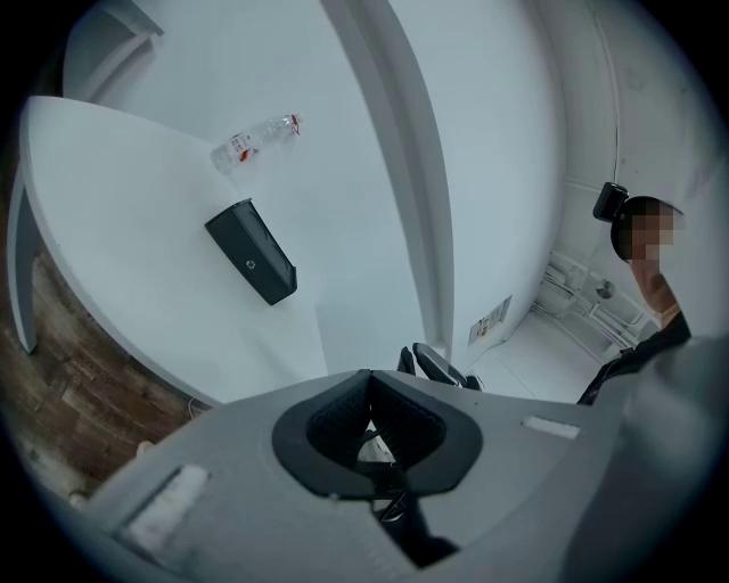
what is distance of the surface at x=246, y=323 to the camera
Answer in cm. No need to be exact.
about 29 cm
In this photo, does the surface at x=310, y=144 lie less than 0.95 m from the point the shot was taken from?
yep
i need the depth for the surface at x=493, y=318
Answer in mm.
about 1405 mm
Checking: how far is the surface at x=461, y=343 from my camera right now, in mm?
about 1333 mm
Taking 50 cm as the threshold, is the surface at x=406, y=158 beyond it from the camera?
yep
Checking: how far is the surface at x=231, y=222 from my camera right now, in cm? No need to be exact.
about 27 cm
